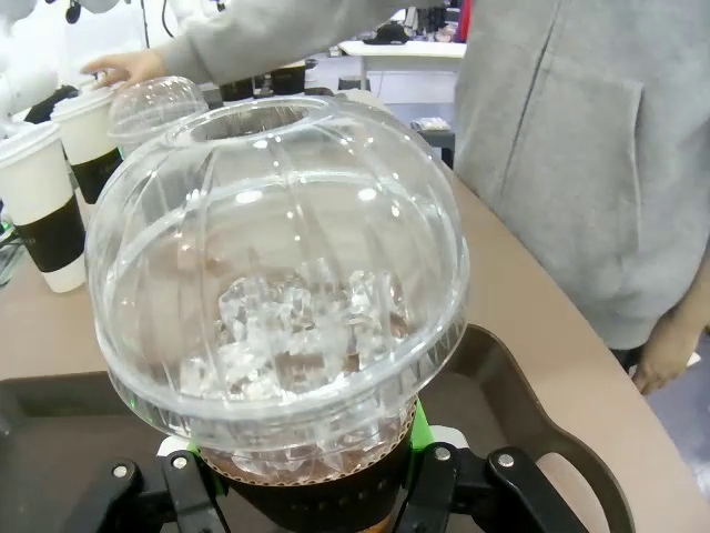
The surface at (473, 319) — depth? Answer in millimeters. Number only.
301
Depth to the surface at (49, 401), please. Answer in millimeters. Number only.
220
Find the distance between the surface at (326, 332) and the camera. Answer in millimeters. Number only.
75
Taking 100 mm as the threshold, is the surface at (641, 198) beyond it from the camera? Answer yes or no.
Yes
